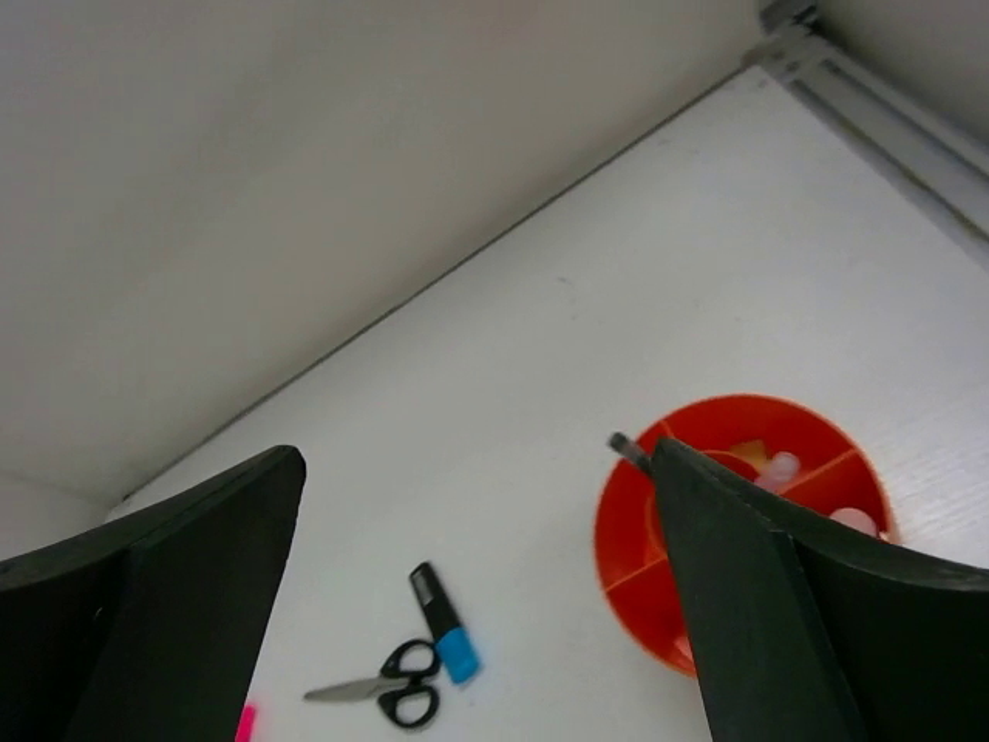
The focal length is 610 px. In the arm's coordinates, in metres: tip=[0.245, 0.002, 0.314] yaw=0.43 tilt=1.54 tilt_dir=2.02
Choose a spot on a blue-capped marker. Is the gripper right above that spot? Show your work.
Blue-capped marker: pixel (452, 640)
Going straight down, the gripper lands at: (793, 672)
Offset right in the picture: about -0.234 m
Offset up in the picture: about 0.049 m
Picture right, in the arm's axes = (cos(yaw), sin(yaw)) = (cos(0.43), sin(0.43)) = (0.909, 0.417)
Picture up, in the arm's axes = (-sin(yaw), cos(yaw)) = (-0.417, 0.909)
Move = offset right * picture right + offset up * picture up = -0.234 * (0.909, 0.417) + 0.049 * (-0.417, 0.909) = (-0.233, -0.053) m
Target = tip + move = (0.245, 0.002) + (-0.233, -0.053) = (0.012, -0.051) m
Length of the move = sqrt((-0.233)^2 + (-0.053)^2) = 0.239 m
Lined up (within 0.02 m)? 0.239 >= 0.02, so no
